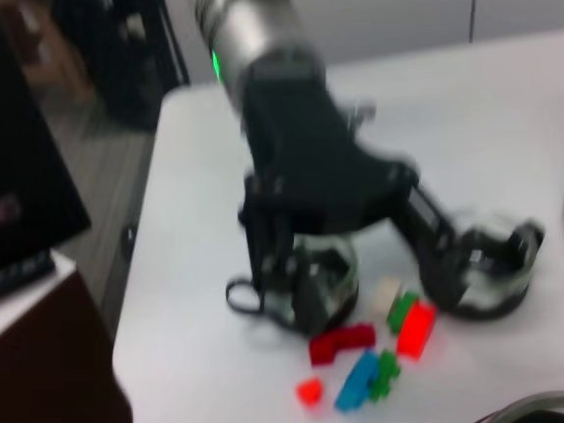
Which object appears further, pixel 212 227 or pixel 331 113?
pixel 212 227

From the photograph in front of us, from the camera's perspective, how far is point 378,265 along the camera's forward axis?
47.3cm

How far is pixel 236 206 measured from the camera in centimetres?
55.2

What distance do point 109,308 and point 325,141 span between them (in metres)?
1.267

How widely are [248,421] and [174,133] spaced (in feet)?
1.193

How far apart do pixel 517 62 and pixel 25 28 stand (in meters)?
2.142

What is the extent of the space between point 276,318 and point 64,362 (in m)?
0.530

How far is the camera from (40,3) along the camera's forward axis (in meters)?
2.064

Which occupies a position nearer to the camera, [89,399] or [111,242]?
[89,399]

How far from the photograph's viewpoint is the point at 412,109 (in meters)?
0.624

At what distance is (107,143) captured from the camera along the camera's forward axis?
6.675 feet

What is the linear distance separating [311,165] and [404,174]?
1.97 inches

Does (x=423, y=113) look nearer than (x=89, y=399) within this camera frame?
Yes

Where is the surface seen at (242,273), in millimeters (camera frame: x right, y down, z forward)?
(-33, 51, 488)

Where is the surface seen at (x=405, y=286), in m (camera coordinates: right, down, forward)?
(0.094, 0.057, 0.454)

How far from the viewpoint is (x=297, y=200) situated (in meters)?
0.300

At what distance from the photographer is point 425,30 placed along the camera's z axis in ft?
2.682

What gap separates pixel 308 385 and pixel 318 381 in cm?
1.8

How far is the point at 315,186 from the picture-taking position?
306 millimetres

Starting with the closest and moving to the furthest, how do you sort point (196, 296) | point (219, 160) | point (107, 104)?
point (196, 296) < point (219, 160) < point (107, 104)

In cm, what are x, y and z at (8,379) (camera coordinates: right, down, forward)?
(-34.3, 21.1, 75.7)

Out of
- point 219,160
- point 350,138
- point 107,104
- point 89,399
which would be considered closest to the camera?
point 350,138

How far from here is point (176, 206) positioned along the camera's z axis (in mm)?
565
